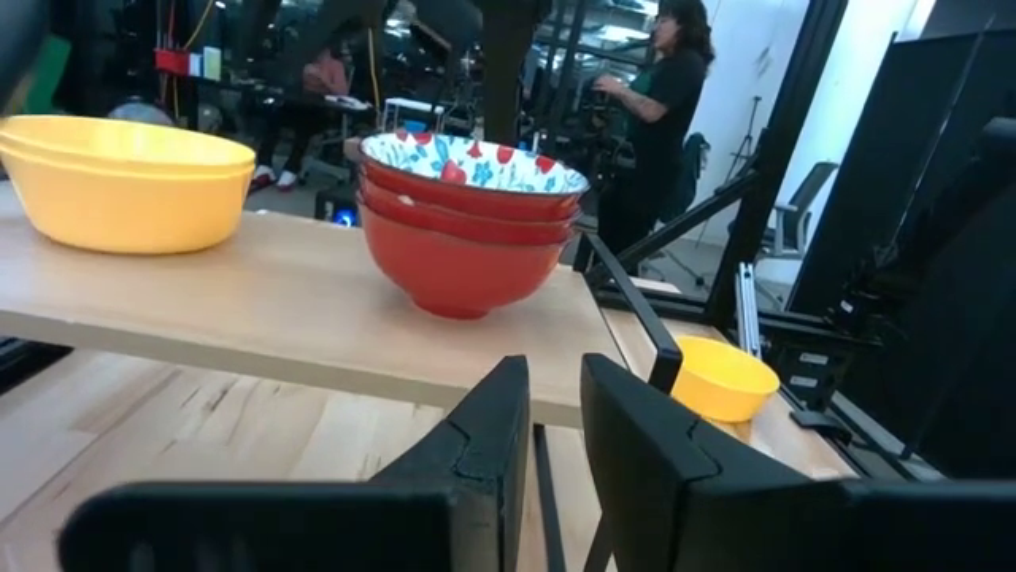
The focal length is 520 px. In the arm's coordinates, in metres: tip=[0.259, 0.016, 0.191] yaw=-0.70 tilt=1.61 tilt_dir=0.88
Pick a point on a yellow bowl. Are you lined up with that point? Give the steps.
Yellow bowl: at (100, 208)
Going straight down, the gripper lands: below the picture
Error right in the picture: about -0.213 m
Error up in the picture: about 0.150 m
Picture right, in the arm's axes = (cos(yaw), sin(yaw)) = (cos(-0.70), sin(-0.70)) = (0.765, -0.644)
Picture up, in the arm's axes = (-sin(yaw), cos(yaw)) = (0.644, 0.765)
Move = error right * picture right + error up * picture up = -0.213 * (0.765, -0.644) + 0.150 * (0.644, 0.765) = (-0.066, 0.252) m
Target = tip + move = (0.259, 0.016) + (-0.066, 0.252) = (0.193, 0.268) m
Length of the move = sqrt((-0.066)^2 + 0.252^2) = 0.260 m
Lined up (within 0.02 m)? 0.260 >= 0.02, so no
